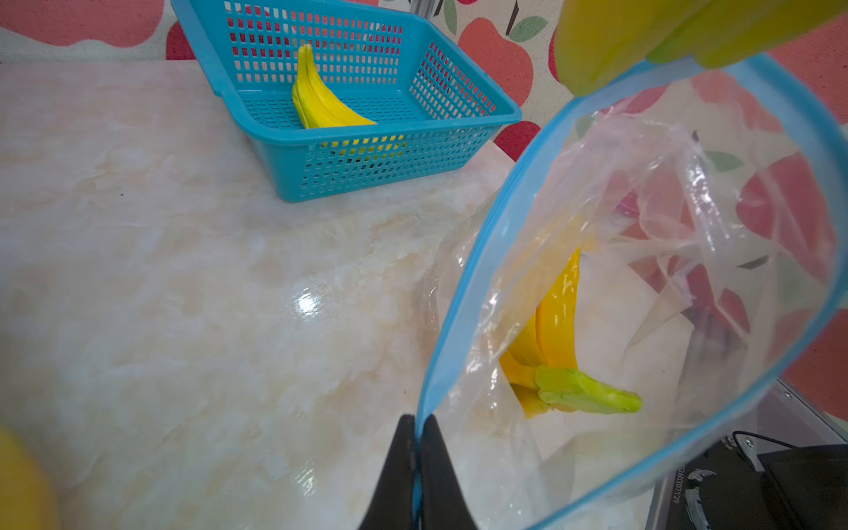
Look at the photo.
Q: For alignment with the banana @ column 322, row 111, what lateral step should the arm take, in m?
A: From here, 0.120 meters to the left.
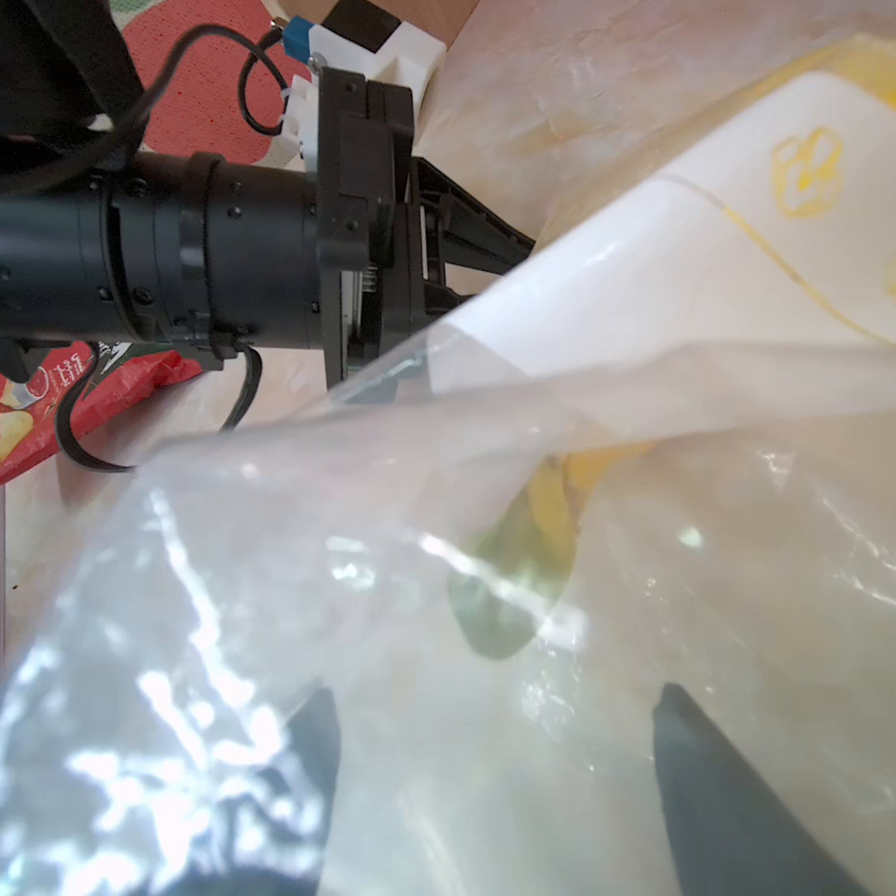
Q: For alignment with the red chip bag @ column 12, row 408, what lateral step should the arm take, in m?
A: From here, 0.351 meters to the left.
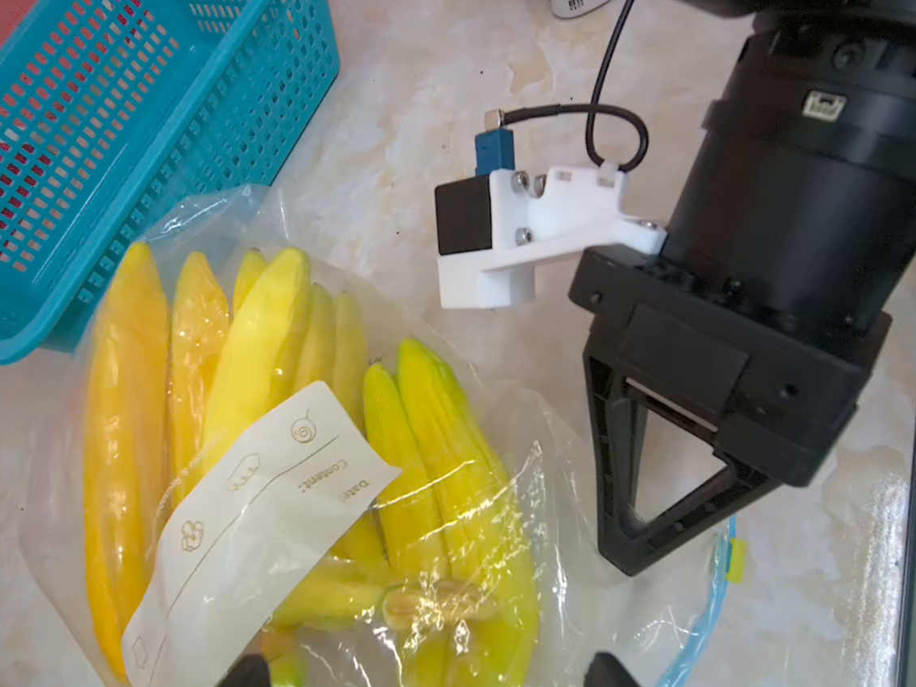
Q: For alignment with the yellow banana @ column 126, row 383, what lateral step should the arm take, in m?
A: From here, 0.124 meters to the left.
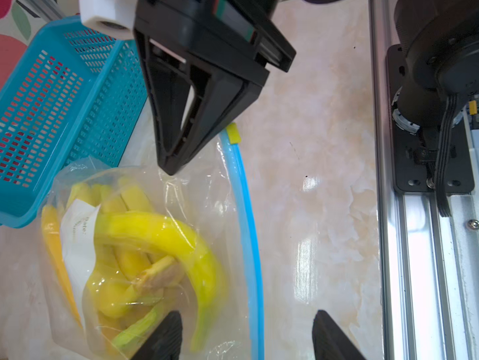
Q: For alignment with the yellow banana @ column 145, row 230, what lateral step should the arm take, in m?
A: From here, 0.084 meters to the left.
